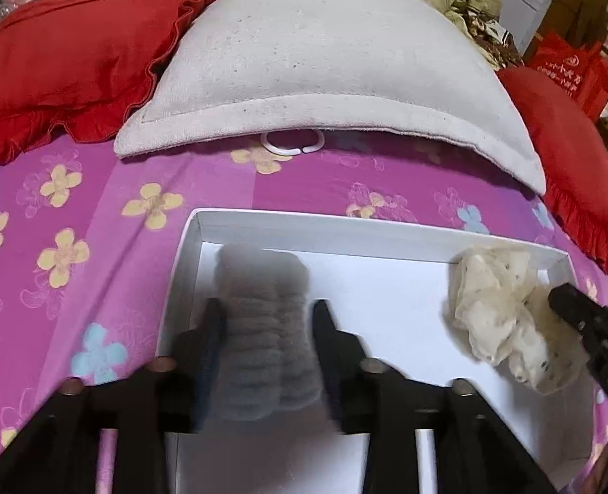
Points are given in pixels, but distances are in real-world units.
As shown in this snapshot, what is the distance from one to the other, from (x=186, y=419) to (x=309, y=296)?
0.383ft

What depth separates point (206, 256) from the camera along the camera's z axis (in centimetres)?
17.3

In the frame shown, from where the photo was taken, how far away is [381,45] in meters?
0.192

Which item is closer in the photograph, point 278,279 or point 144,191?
point 278,279

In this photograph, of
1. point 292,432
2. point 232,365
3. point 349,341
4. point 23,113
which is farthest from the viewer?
point 23,113

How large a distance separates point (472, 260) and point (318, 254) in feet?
0.349

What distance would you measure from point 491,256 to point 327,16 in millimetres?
215

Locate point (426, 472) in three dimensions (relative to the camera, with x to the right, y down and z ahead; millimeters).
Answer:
(80, 137, 139)

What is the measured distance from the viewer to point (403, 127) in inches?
8.14

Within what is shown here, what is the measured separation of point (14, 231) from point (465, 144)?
0.359 metres

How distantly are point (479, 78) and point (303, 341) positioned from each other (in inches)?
10.62

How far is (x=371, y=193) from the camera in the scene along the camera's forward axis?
23.0 cm

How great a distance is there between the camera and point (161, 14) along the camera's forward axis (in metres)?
0.182

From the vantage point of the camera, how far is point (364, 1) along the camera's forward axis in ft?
0.659

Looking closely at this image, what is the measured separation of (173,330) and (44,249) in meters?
0.115

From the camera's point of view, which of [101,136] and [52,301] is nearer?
[52,301]

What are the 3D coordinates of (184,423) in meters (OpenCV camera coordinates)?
(-0.030, 0.047, 0.066)

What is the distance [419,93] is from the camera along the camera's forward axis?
204 millimetres

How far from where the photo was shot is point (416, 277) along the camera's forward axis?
0.657 feet

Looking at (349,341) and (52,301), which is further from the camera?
(52,301)

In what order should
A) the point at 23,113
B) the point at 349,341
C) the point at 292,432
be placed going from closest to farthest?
the point at 349,341, the point at 292,432, the point at 23,113

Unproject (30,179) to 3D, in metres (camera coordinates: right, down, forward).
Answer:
(-0.215, -0.052, 0.166)

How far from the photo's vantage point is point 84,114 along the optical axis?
191 mm
